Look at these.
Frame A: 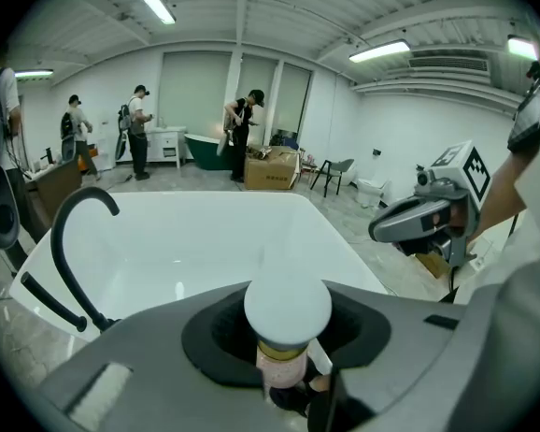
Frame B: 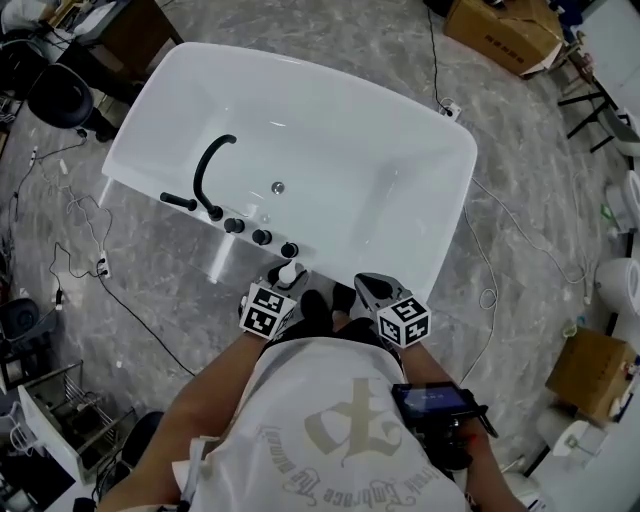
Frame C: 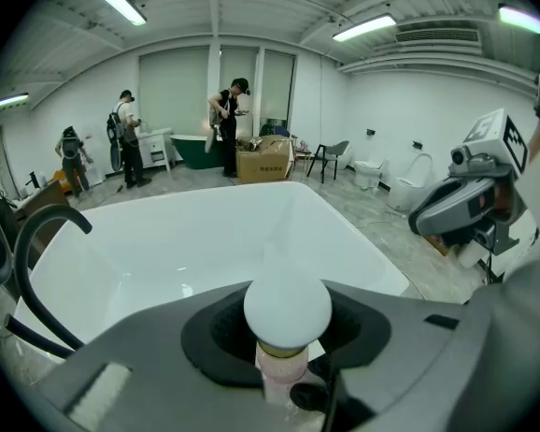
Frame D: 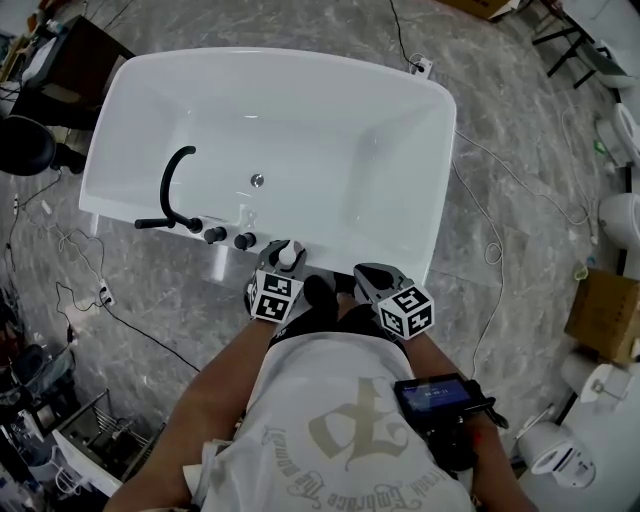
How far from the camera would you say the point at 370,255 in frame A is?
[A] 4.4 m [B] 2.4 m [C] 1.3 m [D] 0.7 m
C
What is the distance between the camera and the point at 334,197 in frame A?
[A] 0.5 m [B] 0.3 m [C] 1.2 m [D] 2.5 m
D
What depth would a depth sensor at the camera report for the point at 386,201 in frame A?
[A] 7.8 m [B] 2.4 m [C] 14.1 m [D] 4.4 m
B
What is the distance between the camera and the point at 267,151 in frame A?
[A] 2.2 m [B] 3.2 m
A
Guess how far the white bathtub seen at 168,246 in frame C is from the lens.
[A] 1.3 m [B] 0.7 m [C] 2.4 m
B
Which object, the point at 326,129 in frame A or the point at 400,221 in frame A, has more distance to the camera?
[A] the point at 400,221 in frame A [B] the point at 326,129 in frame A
B
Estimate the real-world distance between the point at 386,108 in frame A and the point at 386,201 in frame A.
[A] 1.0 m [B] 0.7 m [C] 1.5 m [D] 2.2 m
D
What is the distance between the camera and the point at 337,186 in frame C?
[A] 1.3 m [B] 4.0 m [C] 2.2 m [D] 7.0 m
C
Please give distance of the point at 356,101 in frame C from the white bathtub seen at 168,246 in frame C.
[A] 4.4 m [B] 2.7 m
A
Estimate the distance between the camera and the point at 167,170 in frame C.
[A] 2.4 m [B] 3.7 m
A
